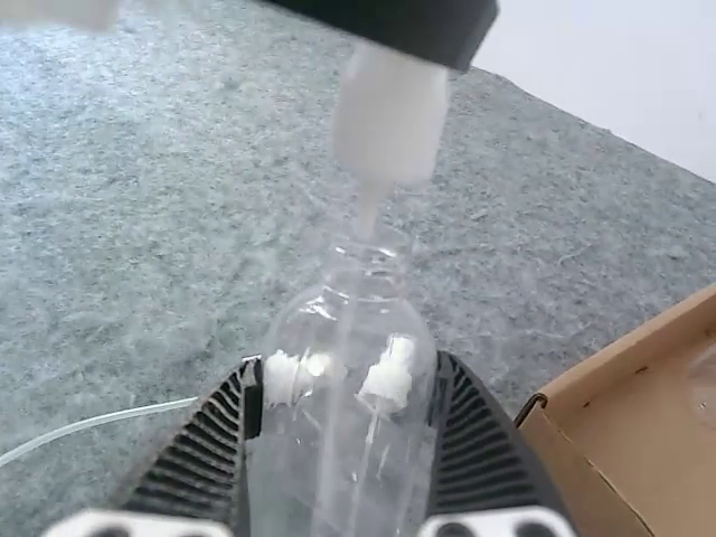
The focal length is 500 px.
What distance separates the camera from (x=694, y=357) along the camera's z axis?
0.264 meters

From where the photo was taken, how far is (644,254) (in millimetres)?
323

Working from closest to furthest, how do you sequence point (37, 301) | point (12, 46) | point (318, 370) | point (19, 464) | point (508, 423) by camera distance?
point (508, 423) → point (318, 370) → point (19, 464) → point (37, 301) → point (12, 46)

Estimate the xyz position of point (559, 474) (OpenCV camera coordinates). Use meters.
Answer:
(0.068, 0.073, 0.179)

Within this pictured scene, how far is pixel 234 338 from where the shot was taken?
9.66 inches

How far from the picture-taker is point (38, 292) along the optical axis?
0.253 m

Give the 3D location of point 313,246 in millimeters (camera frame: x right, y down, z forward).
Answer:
(-32, -13, 295)

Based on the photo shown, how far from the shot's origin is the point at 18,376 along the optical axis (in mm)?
221

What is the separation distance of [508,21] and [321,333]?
16.82 inches

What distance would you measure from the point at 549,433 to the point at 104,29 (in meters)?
0.505

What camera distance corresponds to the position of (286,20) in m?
0.520

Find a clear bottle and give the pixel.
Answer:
(340,336)

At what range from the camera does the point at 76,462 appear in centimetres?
19.9

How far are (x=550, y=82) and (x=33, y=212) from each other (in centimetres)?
41.0

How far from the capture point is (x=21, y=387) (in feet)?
0.713

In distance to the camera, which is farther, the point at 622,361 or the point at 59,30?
the point at 59,30

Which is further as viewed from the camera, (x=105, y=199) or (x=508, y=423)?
(x=105, y=199)

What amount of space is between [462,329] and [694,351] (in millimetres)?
122
